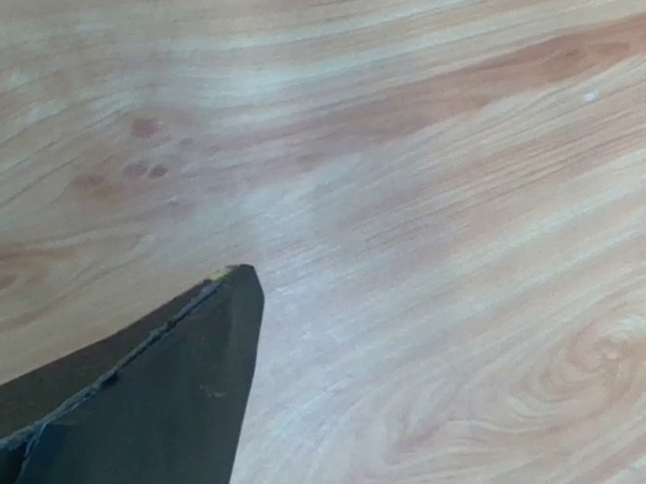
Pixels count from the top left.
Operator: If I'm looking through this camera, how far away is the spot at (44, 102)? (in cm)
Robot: Maybe 21.2 cm.
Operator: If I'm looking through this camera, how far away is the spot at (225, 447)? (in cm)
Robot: Maybe 13.8 cm.
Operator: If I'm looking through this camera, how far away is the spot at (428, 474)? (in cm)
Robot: Maybe 25.8 cm.
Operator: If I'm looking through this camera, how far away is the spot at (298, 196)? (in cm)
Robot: Maybe 23.8 cm.
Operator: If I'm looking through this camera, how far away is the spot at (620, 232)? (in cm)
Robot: Maybe 28.5 cm.
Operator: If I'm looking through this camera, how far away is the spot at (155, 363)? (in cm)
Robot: Maybe 10.8 cm.
